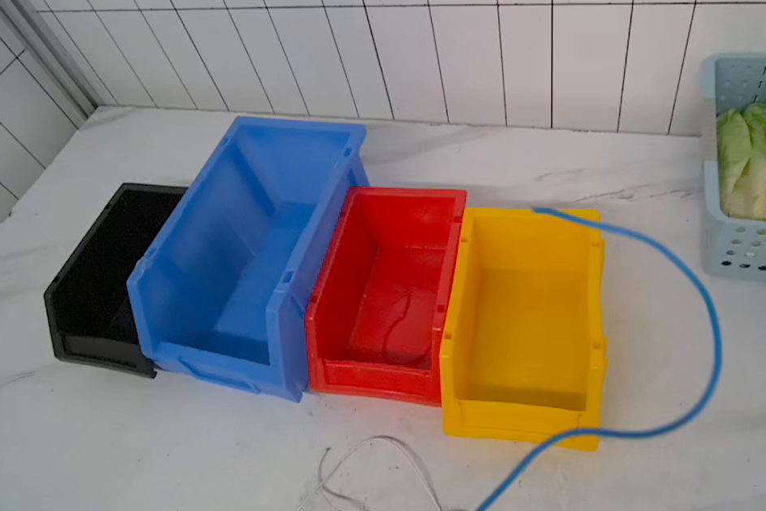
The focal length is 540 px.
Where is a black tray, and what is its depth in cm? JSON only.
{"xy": [92, 325], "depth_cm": 57.1}
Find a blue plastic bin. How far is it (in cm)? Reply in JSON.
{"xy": [221, 282], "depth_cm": 56.7}
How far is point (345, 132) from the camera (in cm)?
53.2
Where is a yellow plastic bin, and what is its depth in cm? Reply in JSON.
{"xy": [523, 349], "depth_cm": 49.2}
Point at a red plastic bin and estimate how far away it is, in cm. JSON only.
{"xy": [388, 271], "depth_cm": 56.6}
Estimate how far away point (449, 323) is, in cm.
42.8
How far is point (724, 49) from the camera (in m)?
0.54
